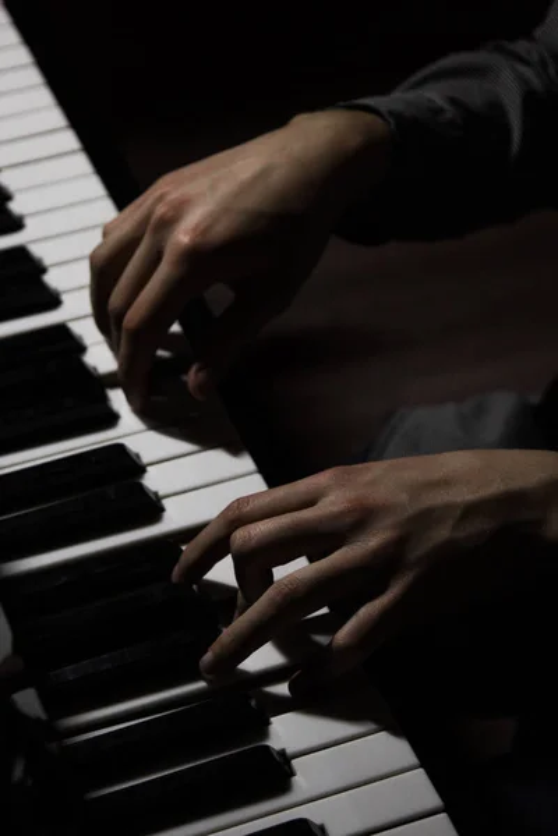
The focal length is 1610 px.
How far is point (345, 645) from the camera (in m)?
0.705
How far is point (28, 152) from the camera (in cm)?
93.2
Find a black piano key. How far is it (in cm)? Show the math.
Pixel: (194, 790)
Edge pixels: (88, 818), (292, 768)
Size in the image = √((292 − 88)² + (818 − 768)²) = 210 px
Actual size ≈ 9.0 cm
Distance = focal length × actual size ÷ size in the image = 1610 × 9.0 ÷ 210 = 69.0 cm
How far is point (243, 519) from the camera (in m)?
0.721
